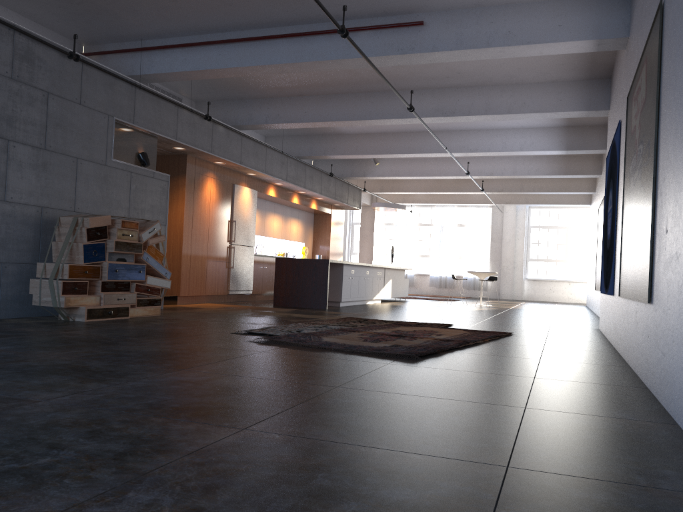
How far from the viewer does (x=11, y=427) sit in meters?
2.39

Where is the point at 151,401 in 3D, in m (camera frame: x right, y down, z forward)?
(-1.08, 0.66, 2.97)

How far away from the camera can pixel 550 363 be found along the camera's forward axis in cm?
512

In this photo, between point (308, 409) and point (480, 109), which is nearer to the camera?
point (308, 409)

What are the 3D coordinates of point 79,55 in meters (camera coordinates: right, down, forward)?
(-3.69, -2.75, 7.60)

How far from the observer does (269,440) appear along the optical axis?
2.38 metres

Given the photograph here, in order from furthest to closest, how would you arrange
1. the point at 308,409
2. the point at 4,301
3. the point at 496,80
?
1. the point at 496,80
2. the point at 4,301
3. the point at 308,409

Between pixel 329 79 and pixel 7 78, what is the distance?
4.87m

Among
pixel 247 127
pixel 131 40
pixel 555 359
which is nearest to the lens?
pixel 555 359

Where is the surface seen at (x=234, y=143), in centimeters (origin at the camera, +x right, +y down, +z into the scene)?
(-251, -238, 1121)

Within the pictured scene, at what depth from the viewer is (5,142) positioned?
664 cm

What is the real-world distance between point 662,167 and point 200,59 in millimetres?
6591

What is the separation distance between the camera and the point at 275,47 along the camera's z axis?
7.95 m

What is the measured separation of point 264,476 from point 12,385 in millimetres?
1990

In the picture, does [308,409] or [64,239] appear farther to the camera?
[64,239]

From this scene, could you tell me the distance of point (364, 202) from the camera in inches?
858

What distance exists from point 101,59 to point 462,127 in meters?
7.17

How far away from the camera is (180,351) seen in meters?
4.79

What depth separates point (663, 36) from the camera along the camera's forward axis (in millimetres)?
4070

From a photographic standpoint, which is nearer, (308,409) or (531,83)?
(308,409)

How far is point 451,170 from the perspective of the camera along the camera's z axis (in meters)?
15.9

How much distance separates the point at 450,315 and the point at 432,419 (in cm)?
843

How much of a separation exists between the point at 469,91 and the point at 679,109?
276 inches
